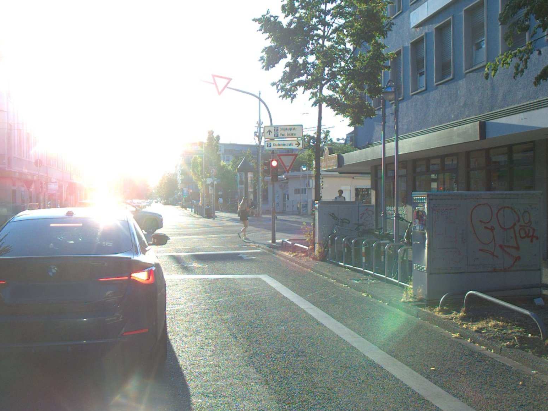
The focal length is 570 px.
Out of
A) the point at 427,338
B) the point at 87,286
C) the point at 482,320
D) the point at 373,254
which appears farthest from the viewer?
the point at 373,254

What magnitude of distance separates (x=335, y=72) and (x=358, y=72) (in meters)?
0.66

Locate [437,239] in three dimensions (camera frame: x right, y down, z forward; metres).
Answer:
(2.52, 0.50, 8.92)

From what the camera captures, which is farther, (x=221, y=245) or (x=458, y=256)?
(x=221, y=245)

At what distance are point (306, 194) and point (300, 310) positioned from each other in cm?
4869

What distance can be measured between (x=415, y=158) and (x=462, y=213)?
11566mm

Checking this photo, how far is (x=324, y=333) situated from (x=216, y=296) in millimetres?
3044

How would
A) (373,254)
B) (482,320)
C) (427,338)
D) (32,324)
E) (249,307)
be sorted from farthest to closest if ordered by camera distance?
(373,254)
(249,307)
(482,320)
(427,338)
(32,324)

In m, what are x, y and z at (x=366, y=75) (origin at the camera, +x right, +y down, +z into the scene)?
(2.58, -3.46, 16.13)

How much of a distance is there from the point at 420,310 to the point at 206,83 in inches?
590

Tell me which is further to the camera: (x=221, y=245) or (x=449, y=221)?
(x=221, y=245)

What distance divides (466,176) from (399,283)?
25.1 feet

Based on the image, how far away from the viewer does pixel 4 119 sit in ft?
131

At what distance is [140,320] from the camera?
4.57 m

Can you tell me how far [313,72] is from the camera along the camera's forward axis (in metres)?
15.7

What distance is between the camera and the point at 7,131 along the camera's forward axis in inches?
1601

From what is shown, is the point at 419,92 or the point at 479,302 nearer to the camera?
the point at 479,302

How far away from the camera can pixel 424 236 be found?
30.0 ft

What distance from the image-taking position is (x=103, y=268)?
4.53 meters

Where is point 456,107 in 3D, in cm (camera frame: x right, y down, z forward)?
(555, -285, 1759)

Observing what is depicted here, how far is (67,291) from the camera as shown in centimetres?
457

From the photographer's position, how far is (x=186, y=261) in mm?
15532

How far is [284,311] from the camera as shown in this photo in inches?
328
